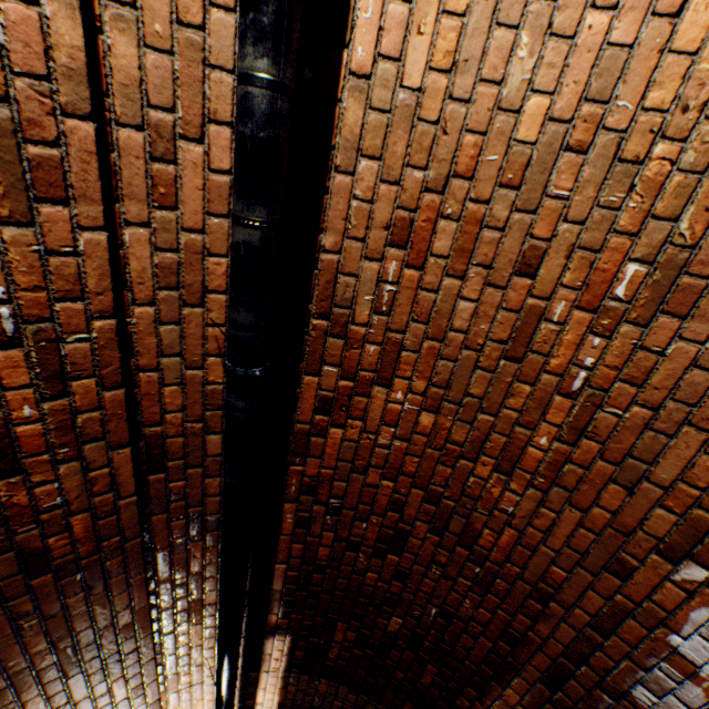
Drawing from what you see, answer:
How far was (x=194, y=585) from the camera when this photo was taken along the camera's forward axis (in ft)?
7.93

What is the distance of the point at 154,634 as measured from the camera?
8.18 ft

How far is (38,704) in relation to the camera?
6.51ft

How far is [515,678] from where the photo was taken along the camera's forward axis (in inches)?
89.8

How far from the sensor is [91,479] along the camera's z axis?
1.56 meters

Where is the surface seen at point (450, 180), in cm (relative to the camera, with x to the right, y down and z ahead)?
(38, -70, 142)

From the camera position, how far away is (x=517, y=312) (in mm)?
1580

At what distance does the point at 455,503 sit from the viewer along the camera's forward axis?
2082mm

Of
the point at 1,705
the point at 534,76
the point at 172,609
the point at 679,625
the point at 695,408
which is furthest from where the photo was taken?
the point at 172,609

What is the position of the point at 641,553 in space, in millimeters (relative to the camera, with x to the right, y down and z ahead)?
(1342, 928, 1654)

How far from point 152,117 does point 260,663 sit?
4023 millimetres

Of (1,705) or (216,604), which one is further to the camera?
(216,604)

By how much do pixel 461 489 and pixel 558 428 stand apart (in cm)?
65

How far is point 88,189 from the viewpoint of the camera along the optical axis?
1.11 m

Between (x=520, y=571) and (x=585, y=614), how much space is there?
34 centimetres

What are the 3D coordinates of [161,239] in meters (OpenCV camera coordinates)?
(-0.74, -0.44, 1.36)

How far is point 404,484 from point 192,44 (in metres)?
2.19

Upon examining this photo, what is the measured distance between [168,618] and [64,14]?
319 centimetres

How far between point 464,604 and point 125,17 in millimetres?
3256

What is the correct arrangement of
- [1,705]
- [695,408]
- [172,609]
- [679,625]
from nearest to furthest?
[695,408] < [679,625] < [1,705] < [172,609]

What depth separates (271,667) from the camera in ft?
10.5

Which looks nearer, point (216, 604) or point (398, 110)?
point (398, 110)

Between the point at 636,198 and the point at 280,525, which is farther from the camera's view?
the point at 280,525
